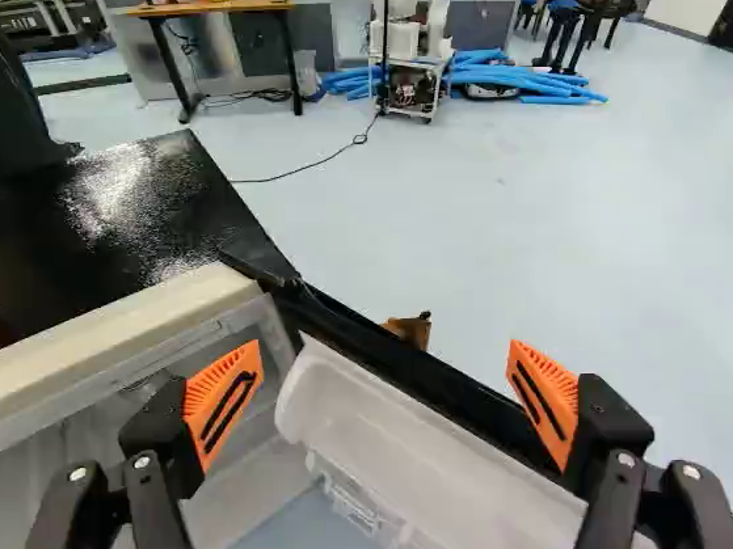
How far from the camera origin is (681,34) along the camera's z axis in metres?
4.904

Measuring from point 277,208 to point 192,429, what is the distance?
1.766 meters

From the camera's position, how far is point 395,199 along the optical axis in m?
1.829

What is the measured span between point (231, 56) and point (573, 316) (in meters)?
3.217

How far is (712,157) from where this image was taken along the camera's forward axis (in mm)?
2165

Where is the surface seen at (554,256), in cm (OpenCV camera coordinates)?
(91.3, -8.9, 148.2)

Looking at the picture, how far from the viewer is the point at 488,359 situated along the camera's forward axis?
43.95 inches

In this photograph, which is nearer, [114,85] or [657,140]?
[657,140]

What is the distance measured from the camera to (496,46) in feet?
10.300

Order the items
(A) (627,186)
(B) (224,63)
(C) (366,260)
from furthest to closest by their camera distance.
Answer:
(B) (224,63) → (A) (627,186) → (C) (366,260)

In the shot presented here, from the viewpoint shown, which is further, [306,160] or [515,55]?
[515,55]

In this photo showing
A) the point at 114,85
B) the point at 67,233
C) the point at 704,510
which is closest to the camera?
the point at 704,510

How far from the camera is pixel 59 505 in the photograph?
9.2 centimetres

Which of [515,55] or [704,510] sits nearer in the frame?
[704,510]

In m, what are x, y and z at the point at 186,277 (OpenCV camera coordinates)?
(-0.170, 0.003, 0.305)

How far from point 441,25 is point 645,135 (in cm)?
185.8

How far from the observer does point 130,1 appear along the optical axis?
231.0 centimetres

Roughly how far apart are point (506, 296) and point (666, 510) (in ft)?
4.337

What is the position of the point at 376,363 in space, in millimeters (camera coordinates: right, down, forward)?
(10, 78, 274)

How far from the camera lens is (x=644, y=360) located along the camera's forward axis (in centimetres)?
109.7

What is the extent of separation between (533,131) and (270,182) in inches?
80.80

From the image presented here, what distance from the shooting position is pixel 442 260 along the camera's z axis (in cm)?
147.6

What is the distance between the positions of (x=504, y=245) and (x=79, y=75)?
15.356 ft
